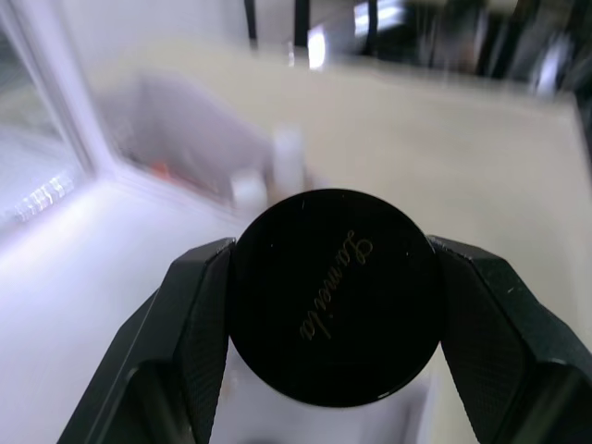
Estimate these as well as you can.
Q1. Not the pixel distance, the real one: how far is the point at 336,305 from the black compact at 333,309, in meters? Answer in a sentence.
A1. The real-world distance between the point at 336,305 and the black compact at 333,309 is approximately 0.001 m.

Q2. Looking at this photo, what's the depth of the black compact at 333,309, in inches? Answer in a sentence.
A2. From where the picture was taken, the black compact at 333,309 is about 3.2 in away.

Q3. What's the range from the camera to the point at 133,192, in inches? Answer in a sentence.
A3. The point at 133,192 has a depth from the camera of 9.0 in.

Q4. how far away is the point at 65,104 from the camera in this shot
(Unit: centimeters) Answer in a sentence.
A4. The point at 65,104 sits 20.2 cm from the camera.

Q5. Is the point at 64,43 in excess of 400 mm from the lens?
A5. nope

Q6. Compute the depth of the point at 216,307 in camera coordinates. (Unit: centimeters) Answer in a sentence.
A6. Looking through the camera, the point at 216,307 is about 7.8 cm away.

